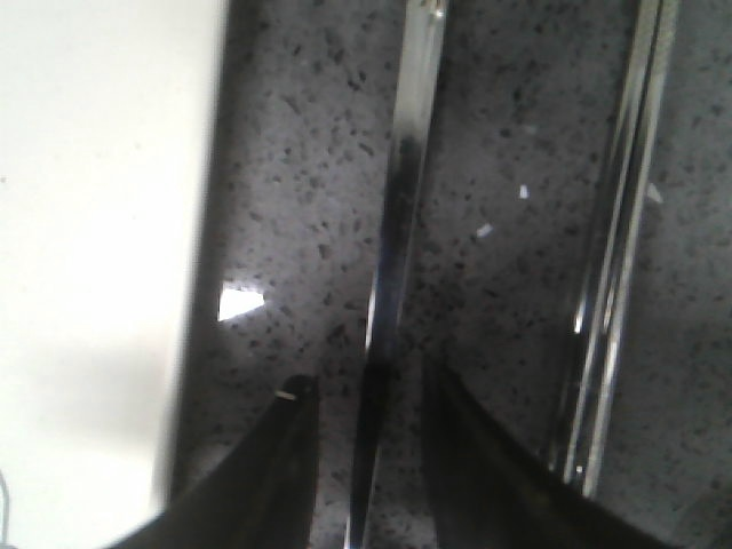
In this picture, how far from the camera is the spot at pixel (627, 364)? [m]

0.133 m.

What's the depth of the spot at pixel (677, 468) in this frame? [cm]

13.6 cm.

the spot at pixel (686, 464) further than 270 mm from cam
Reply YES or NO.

NO.

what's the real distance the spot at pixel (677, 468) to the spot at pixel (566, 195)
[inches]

2.8 in.

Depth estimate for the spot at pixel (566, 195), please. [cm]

12.7 cm.

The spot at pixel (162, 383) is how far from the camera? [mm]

128 mm.

